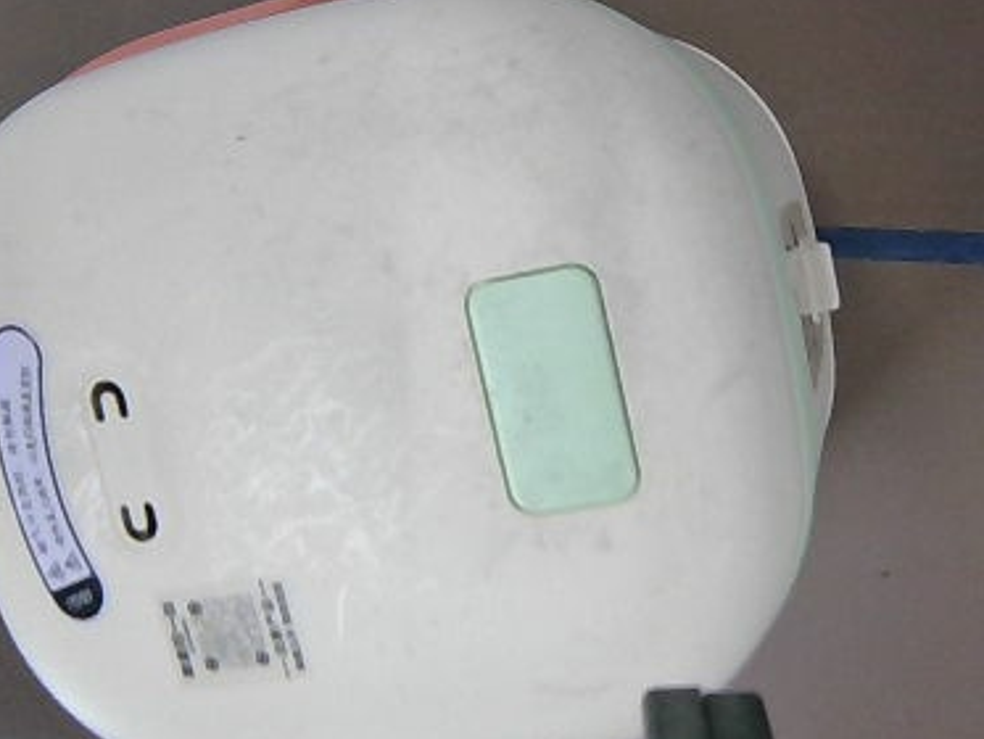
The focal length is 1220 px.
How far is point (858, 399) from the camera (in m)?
0.400
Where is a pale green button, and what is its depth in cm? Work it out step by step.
Pixel: (539, 323)
Opposite edges: (528, 272), (578, 507)
Apparent size = √((578 - 528)² + (507 - 272)²) = 240 px
True size ≈ 4.5 cm
Depth = focal length × true size / apparent size = 1220 × 4.5 / 240 = 22.9 cm
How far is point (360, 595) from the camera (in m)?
0.242
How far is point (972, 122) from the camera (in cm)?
37.6
